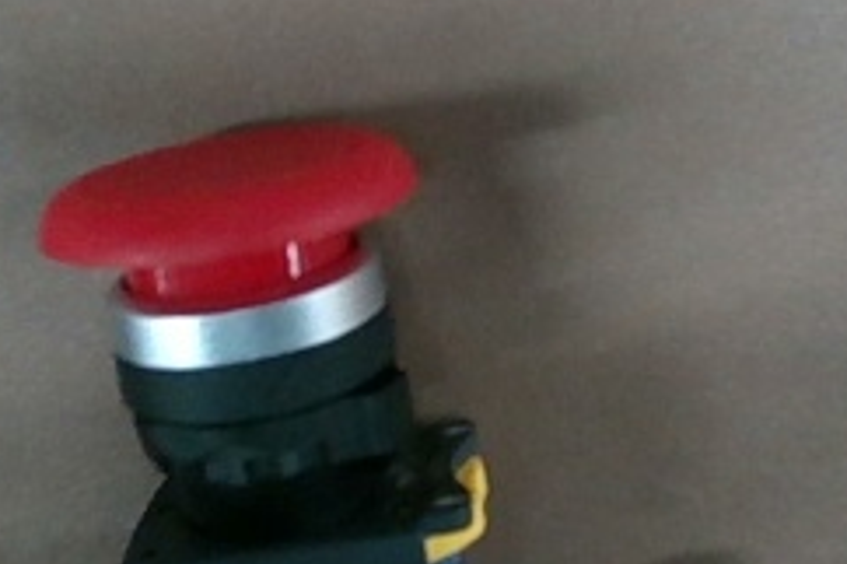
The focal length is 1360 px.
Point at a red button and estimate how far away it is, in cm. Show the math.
Position in the image: (232, 218)
Opposite edges: (58, 259), (413, 180)
Size in the image = √((413 − 58)² + (259 − 180)²) = 364 px
Actual size ≈ 3.7 cm
Distance = focal length × actual size / size in the image = 1360 × 3.7 / 364 = 13.8 cm
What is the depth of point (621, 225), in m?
0.159
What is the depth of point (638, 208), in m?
0.158
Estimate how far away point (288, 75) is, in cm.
15.8
